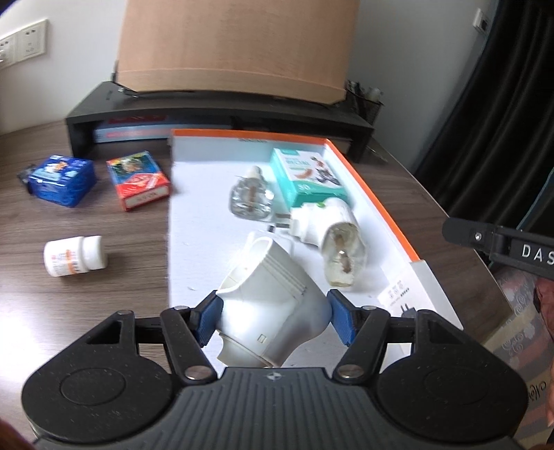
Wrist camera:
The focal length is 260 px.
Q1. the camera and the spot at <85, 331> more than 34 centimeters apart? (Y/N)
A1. N.

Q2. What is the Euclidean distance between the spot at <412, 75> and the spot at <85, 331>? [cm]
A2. 85.4

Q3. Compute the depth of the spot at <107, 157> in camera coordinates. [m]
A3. 0.309

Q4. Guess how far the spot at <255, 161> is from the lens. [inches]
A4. 14.1

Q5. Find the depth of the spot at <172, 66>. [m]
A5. 0.301

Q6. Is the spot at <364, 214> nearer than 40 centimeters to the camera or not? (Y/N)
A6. Y.

